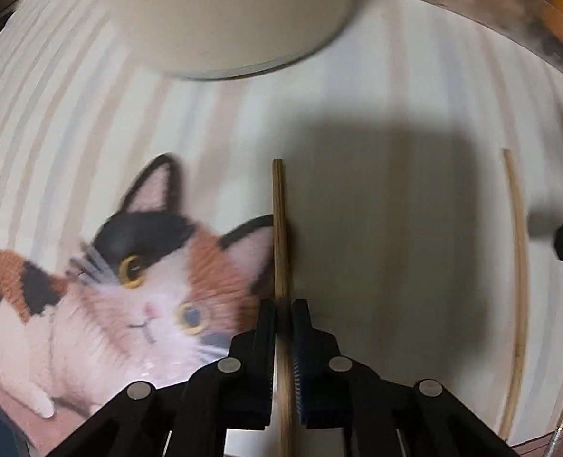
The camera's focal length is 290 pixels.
The distance between the lens and the mat near (373, 123) is 145 mm.
The brown wooden chopstick near (279, 213) and the pale chopstick near (519, 269) are 145 mm apart.
From the viewpoint of this photo, the pale chopstick near (519, 269) is 128 mm away.
